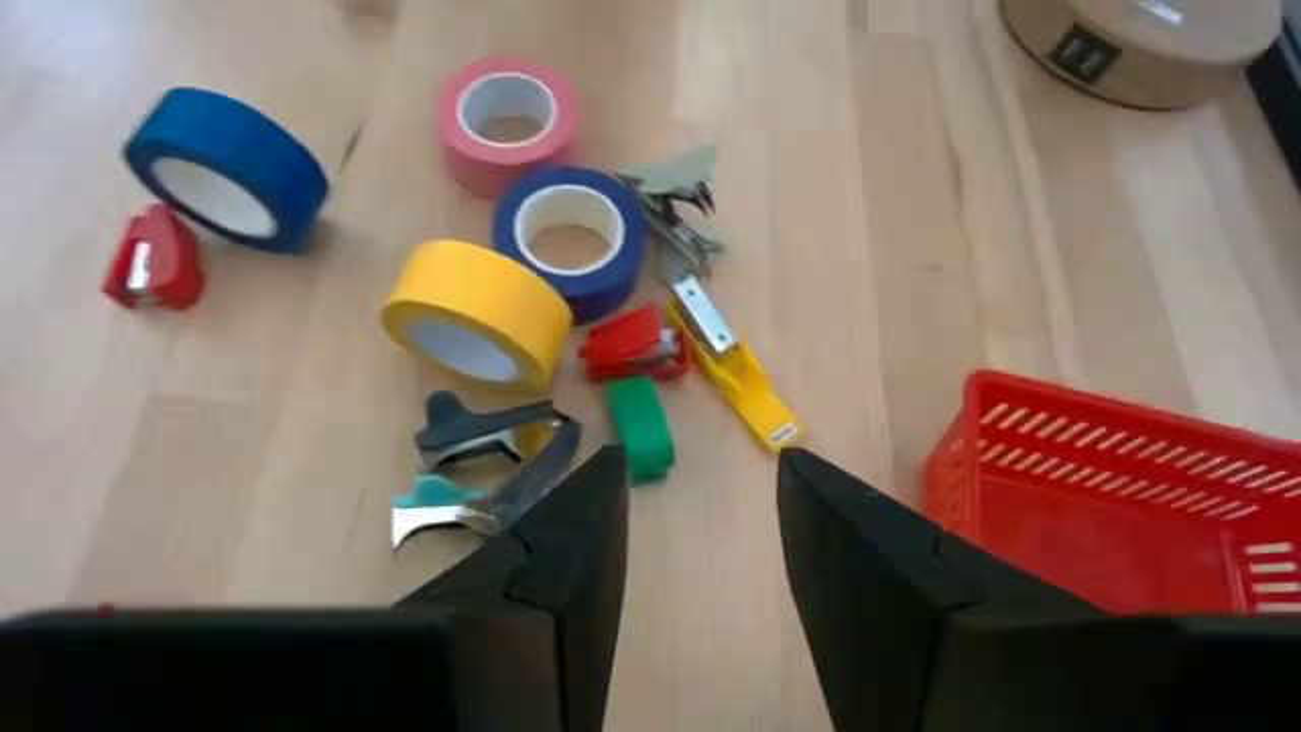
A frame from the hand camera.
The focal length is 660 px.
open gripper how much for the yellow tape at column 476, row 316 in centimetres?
About 6 centimeters.

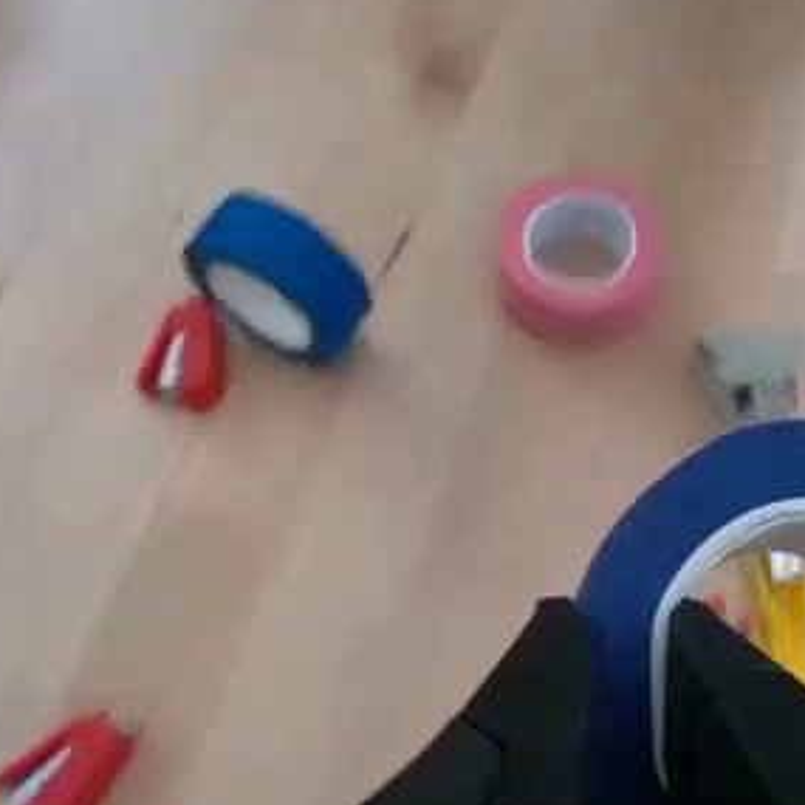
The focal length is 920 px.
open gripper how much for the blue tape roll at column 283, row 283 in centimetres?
About 6 centimeters.

